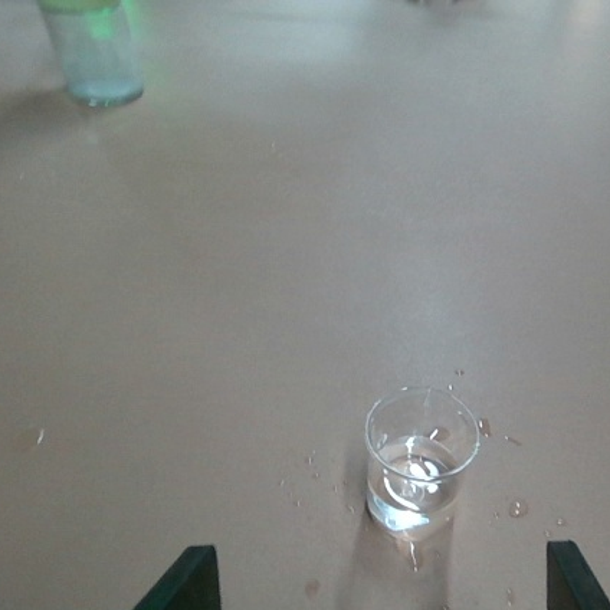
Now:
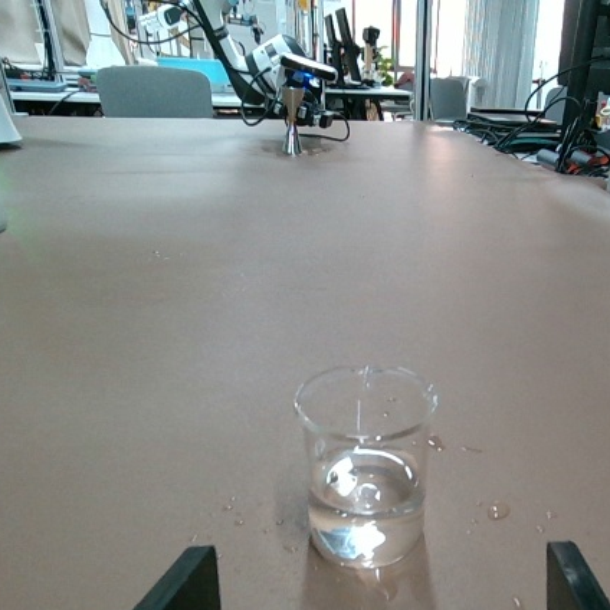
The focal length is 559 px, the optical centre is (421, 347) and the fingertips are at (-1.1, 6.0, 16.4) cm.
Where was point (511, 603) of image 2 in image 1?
[506, 592]
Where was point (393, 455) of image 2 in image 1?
[436, 464]
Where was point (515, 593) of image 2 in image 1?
[512, 585]
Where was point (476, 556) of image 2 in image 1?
[491, 545]
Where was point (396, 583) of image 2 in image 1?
[423, 556]
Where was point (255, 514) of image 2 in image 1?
[328, 470]
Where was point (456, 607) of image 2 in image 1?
[465, 586]
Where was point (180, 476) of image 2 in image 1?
[275, 422]
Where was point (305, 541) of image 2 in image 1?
[362, 504]
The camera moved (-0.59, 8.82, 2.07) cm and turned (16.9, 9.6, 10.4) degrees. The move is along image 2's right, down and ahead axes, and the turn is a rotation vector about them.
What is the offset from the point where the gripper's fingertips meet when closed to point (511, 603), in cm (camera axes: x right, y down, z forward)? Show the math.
Same point in image 1: (506, 592)
Lens distortion: small
With the camera's turn undone = (506, 592) rotated by (-16.9, -9.6, -10.4) degrees = (486, 801)
Disparity in y = 801 - 603 = 198 px
Pixels from centre = 801 - 347 = 454 px
Depth = (focal length * move down - pixels from centre * move ahead) / disparity = (559 * 8.82 - 454 * 2.07) / 198 = (4930.38 - 939.78) / 198 = 3990.6 / 198 = 20.2 cm
Right of the camera = (x - centre x) * depth / focal length = (511 - 421) * 20.2 / 559 = 3.3 cm
Down from the camera = (y - centre y) * depth / focal length = (603 - 347) * 20.2 / 559 = 9.3 cm
Offset = (right, down, depth) - fingertips = (3.3, 9.3, 20.2) - (-1.1, 6.0, 16.4) = (4.4, 3.3, 3.8) cm
Between the fingers? no
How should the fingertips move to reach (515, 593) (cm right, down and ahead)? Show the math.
Same point in image 1: (512, 585)
Lens distortion: small
With the camera's turn undone = (512, 585) rotated by (-16.9, -9.6, -10.4) degrees = (490, 789)
Disparity in y = 789 - 593 = 196 px
Pixels from centre = 789 - 347 = 442 px
Depth = (focal length * move down - pixels from centre * move ahead) / disparity = (559 * 8.82 - 442 * 2.07) / 196 = (4930.38 - 914.94) / 196 = 4015.44 / 196 = 20.5 cm
Right of the camera = (x - centre x) * depth / focal length = (515 - 421) * 20.5 / 559 = 3.4 cm
Down from the camera = (y - centre y) * depth / focal length = (593 - 347) * 20.5 / 559 = 9.0 cm
Offset = (right, down, depth) - fingertips = (3.4, 9.0, 20.5) - (-1.1, 6.0, 16.4) = (4.5, 3.0, 4.1) cm
Between the fingers? no
